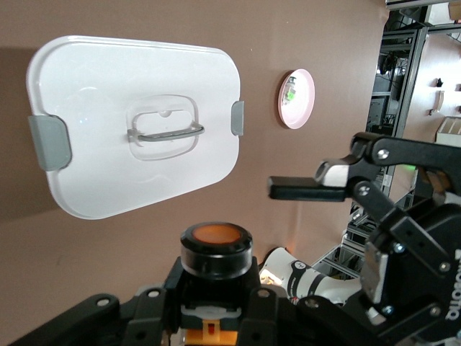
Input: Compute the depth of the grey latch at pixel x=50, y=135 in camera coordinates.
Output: 32.1 centimeters
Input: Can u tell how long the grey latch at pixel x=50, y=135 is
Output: 6.3 centimeters
